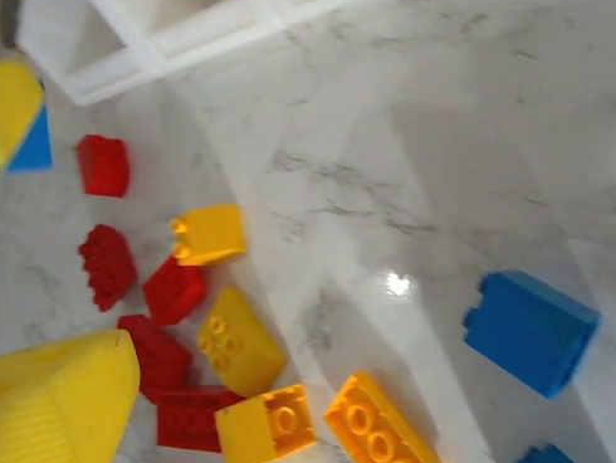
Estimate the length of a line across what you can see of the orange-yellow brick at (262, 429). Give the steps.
True size ≈ 4.8 cm
Endpoints: (220, 441), (310, 416)
Size in pixels = √((310 - 220)² + (441 - 416)²) = 93 px
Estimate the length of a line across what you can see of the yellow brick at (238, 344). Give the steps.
True size ≈ 3.6 cm
Endpoints: (211, 364), (263, 327)
Size in pixels = √((263 - 211)² + (364 - 327)²) = 64 px
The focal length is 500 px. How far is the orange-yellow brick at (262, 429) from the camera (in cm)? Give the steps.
Distance = focal length × true size / size in pixels = 500 × 4.8 / 93 = 25.8 cm
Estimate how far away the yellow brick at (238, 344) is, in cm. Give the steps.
Distance = focal length × true size / size in pixels = 500 × 3.6 / 64 = 28.1 cm
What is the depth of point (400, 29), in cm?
27.7
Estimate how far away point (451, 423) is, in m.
0.227
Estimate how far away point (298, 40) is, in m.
0.323
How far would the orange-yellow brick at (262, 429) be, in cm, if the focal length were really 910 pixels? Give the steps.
Distance = focal length × true size / size in pixels = 910 × 4.8 / 93 = 47.0 cm
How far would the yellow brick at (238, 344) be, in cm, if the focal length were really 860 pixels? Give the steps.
Distance = focal length × true size / size in pixels = 860 × 3.6 / 64 = 48.4 cm
